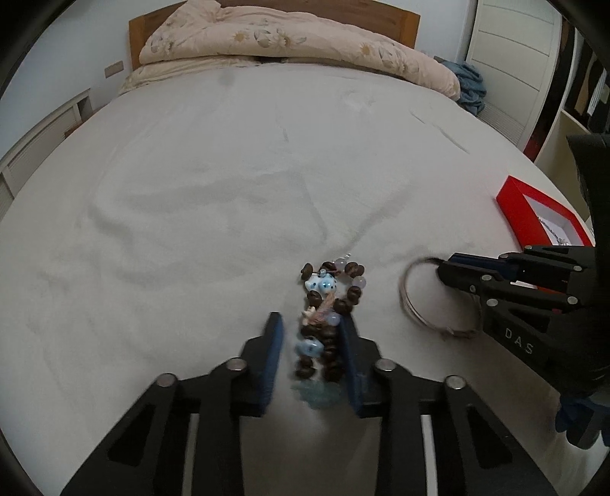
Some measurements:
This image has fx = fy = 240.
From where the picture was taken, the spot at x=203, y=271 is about 5.2 inches away.
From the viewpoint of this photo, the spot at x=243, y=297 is 4.9 inches away.
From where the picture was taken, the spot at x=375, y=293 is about 5.2 inches away.
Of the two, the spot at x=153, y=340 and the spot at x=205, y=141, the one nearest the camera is the spot at x=153, y=340.
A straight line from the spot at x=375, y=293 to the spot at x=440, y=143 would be 12.8 inches long.
